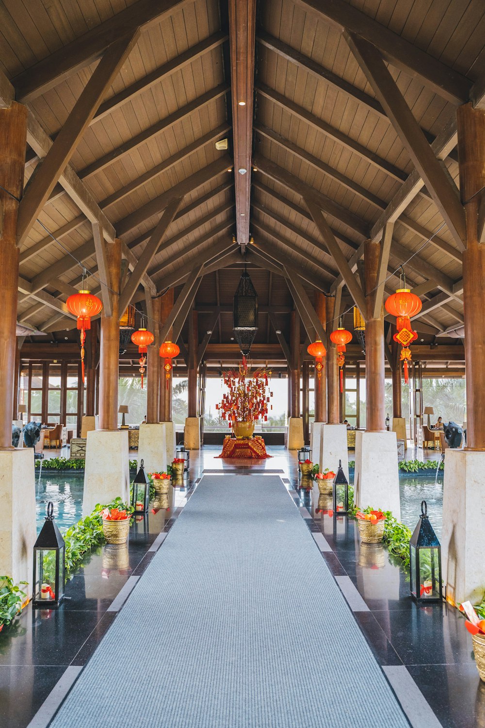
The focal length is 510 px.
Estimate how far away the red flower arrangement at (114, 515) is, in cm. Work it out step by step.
Edge pixels: (101, 514), (130, 515)
Real span: about 31.5 cm
Span in pixels = sqrt((130 - 101)^2 + (515 - 514)^2) = 29 px
Distance = focal length * real span / span in pixels = 510 * 31.5 / 29 = 554.0 cm
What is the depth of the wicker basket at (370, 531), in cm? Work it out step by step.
Edge pixels: (357, 527), (384, 527)
Real span: about 29.1 cm
Span in pixels = 384 - 357 = 27 px
Distance = focal length * real span / span in pixels = 510 * 29.1 / 27 = 549.7 cm
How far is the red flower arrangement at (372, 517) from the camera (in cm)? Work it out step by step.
Edge pixels: (355, 515), (385, 518)
Real span: about 32.6 cm
Span in pixels = sqrt((385 - 355)^2 + (518 - 515)^2) = 30 px
Distance = focal length * real span / span in pixels = 510 * 32.6 / 30 = 554.2 cm
